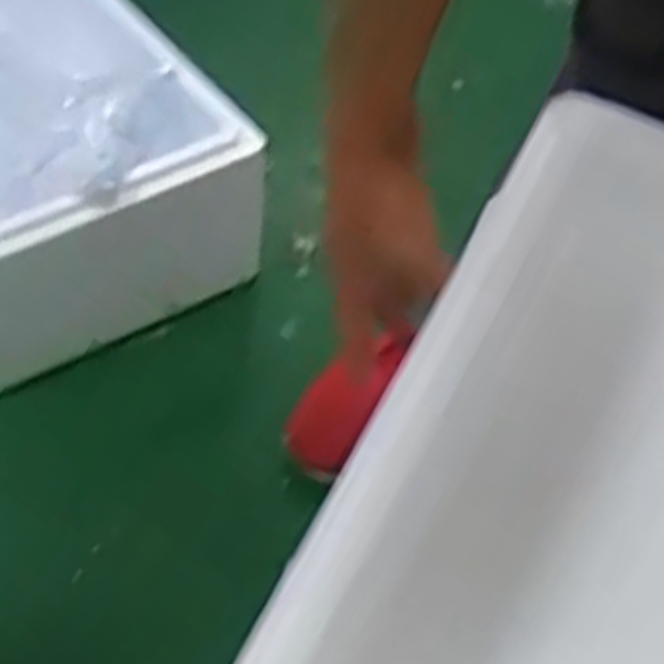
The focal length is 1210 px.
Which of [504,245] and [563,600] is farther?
[563,600]

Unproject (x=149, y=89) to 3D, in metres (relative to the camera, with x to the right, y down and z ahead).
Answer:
(-0.139, -0.185, 0.918)

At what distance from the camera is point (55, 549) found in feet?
2.731

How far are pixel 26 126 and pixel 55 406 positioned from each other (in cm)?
22.6

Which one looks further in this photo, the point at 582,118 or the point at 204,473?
the point at 204,473

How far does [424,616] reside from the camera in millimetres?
581

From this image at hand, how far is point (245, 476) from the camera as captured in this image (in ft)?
2.894

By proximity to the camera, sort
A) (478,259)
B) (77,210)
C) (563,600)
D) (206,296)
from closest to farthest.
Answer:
1. (478,259)
2. (563,600)
3. (77,210)
4. (206,296)

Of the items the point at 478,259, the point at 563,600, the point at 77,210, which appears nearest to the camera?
the point at 478,259

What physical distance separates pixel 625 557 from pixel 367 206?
21.2 centimetres

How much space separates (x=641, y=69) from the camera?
2.137ft

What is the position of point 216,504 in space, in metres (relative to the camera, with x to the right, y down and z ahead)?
(-0.085, 0.127, 0.881)

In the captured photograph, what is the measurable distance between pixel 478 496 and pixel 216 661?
27.5cm

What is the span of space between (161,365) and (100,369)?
49 millimetres

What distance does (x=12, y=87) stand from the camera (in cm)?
98.2

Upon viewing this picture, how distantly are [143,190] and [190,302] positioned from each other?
13.9 centimetres

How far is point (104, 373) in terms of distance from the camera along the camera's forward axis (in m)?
0.958

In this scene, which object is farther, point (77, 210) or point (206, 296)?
point (206, 296)

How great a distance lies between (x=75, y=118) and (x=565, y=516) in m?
0.485

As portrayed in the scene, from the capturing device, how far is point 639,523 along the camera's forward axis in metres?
0.604

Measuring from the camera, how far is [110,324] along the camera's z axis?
92.6 centimetres

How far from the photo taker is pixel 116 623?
80.0cm

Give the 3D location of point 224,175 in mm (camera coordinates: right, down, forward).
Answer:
(-84, -121, 937)
